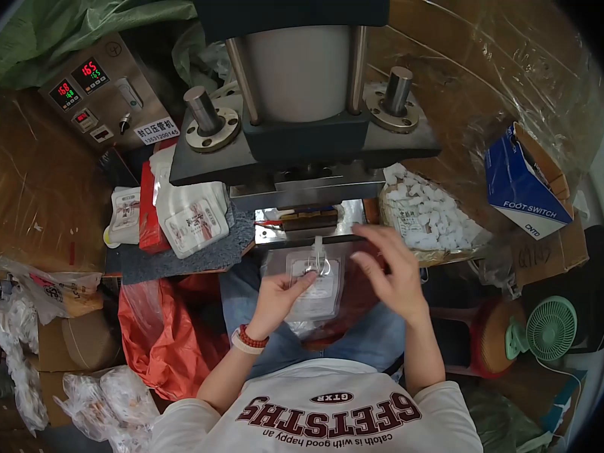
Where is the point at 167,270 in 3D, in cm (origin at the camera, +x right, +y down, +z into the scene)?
(-28.7, 9.2, 43.1)

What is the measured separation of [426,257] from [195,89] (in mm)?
415

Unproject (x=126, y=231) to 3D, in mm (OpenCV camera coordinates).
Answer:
(-399, 8, 423)

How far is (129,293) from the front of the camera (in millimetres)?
591

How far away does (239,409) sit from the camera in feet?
0.807

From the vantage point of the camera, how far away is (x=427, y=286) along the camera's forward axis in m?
1.045

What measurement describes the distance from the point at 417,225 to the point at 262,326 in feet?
1.112

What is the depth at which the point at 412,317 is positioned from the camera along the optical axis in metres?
0.260

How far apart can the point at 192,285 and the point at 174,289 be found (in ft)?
0.311

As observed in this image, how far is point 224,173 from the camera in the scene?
0.607 feet

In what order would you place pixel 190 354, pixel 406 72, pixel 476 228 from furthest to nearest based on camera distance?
1. pixel 190 354
2. pixel 476 228
3. pixel 406 72

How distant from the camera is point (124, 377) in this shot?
523 mm

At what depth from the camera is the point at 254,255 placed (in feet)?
2.271

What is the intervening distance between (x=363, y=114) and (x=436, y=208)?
1.150 feet

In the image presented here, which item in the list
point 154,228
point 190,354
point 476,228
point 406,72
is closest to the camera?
point 406,72

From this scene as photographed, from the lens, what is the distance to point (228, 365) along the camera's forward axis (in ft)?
1.041

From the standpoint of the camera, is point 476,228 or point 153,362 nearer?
point 476,228

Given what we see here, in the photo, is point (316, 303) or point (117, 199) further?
point (117, 199)

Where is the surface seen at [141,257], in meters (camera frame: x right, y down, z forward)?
(-0.373, 0.071, 0.444)

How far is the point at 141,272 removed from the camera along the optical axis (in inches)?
16.82

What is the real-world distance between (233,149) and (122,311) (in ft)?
2.489

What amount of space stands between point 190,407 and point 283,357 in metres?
0.287
